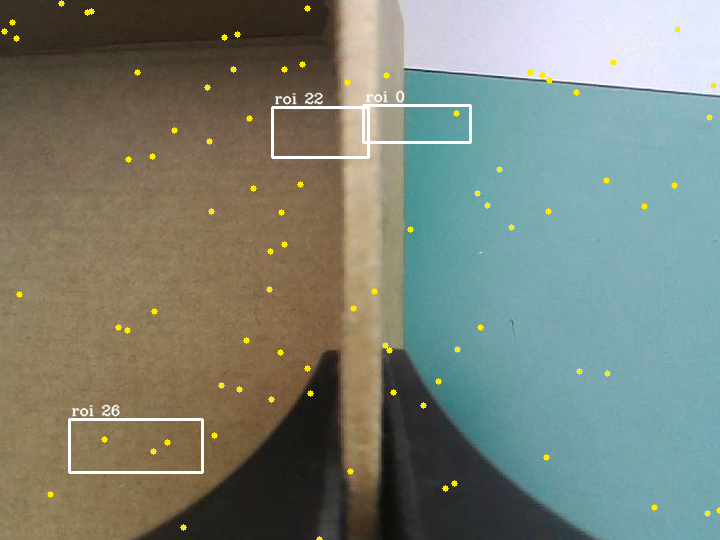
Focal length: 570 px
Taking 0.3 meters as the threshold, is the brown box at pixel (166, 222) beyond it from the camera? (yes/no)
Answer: no
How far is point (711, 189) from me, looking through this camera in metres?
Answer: About 0.410 meters from the camera.
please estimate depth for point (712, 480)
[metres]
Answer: Around 0.348 meters.
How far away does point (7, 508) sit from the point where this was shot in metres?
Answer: 0.184 meters or so.
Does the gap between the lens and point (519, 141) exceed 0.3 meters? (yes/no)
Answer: yes
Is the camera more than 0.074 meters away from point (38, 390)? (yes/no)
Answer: yes
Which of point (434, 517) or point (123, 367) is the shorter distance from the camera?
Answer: Point (434, 517) is closer.
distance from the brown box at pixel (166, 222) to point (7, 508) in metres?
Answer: Approximately 0.105 meters.
